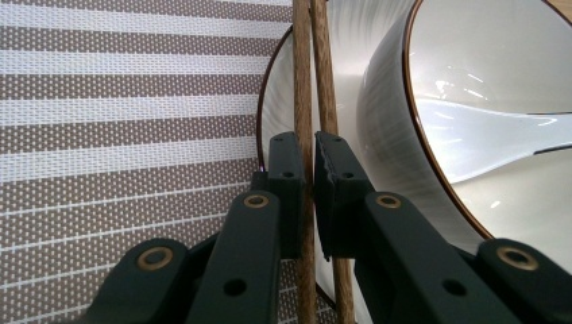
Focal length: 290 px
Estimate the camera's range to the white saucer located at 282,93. 12.8 cm
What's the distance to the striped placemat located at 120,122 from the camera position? 12.7 cm
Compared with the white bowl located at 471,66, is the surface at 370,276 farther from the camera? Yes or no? no
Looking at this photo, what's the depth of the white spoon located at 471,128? 13.6 cm
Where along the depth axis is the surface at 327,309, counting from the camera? 12.9 cm
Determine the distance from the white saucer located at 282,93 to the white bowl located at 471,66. 9.4 cm
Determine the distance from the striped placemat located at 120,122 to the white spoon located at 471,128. 15.9 cm
